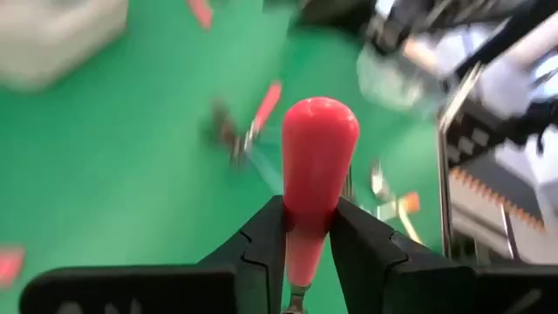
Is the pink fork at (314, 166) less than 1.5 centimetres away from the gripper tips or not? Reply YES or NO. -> NO
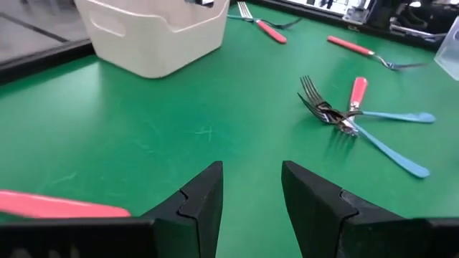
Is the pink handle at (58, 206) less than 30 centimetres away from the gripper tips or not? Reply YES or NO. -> YES
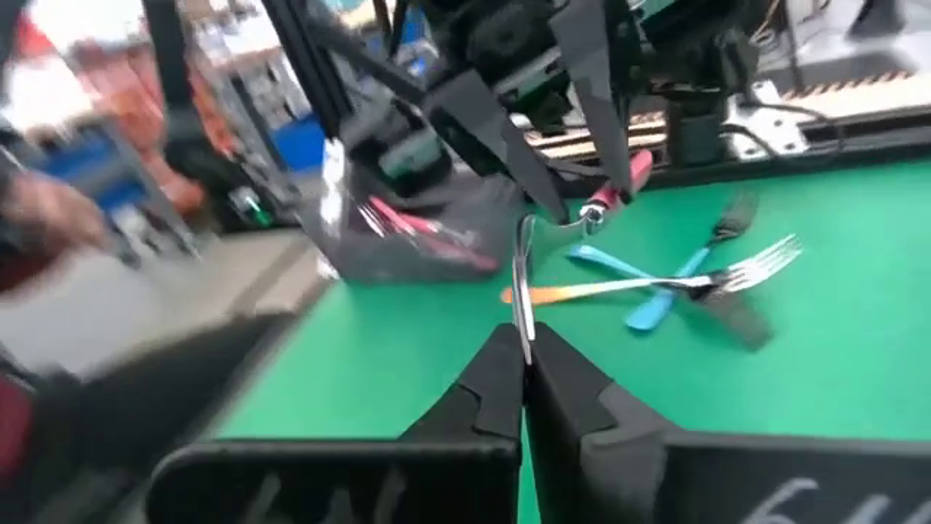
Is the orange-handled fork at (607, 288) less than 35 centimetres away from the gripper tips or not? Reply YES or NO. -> YES
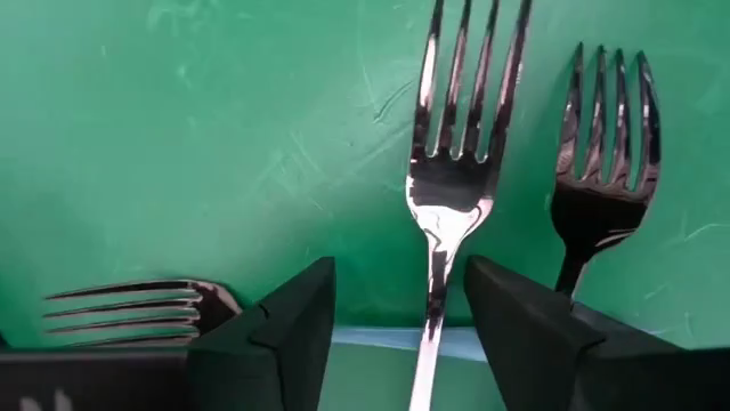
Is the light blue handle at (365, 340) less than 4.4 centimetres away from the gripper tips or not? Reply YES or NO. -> YES
